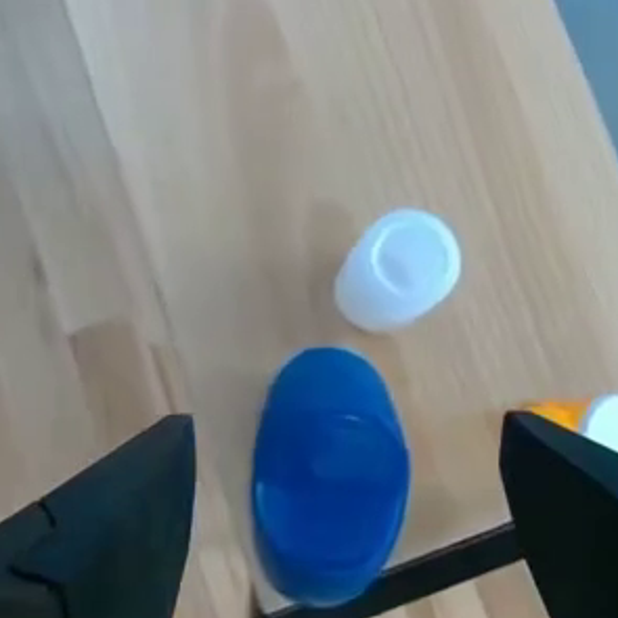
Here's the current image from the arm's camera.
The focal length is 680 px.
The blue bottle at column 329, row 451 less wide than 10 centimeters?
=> yep
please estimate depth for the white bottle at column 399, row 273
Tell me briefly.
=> 20.5 centimeters from the camera.
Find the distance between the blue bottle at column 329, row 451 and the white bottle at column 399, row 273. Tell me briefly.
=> I'd say 6.3 centimeters.
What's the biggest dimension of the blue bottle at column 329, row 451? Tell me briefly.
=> It comes to about 6.7 centimeters.
